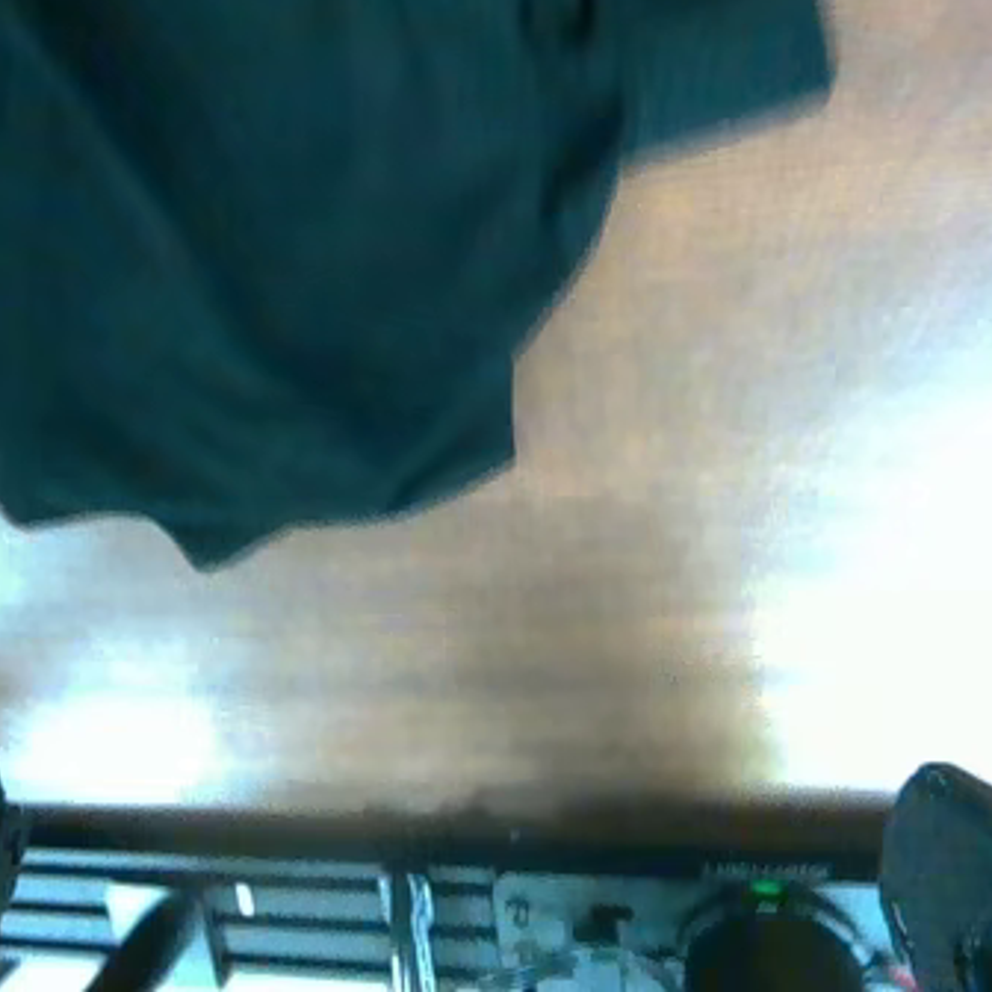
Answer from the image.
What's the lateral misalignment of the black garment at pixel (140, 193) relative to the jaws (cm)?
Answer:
Probably 11.1cm to the left.
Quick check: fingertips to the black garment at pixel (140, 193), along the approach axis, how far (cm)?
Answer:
Approx. 27.3cm.
